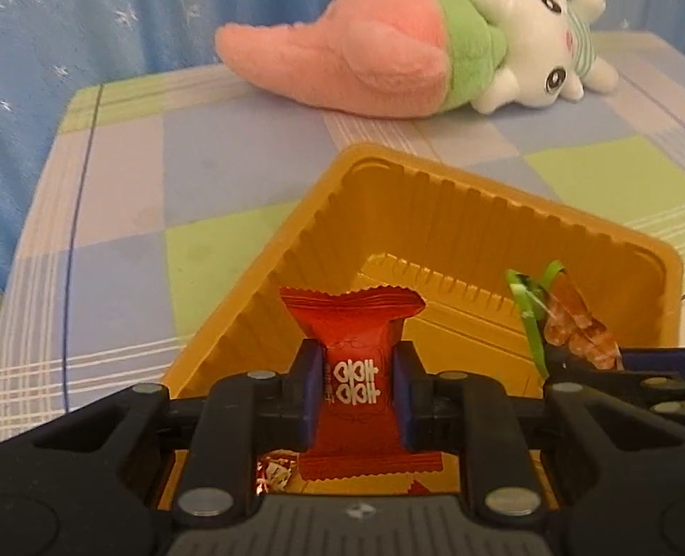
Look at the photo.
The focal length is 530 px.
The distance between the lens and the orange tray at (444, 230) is 31.2 centimeters.
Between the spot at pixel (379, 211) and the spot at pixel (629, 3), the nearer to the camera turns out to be the spot at pixel (379, 211).
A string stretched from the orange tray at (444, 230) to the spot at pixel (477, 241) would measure 2.2 centimeters.
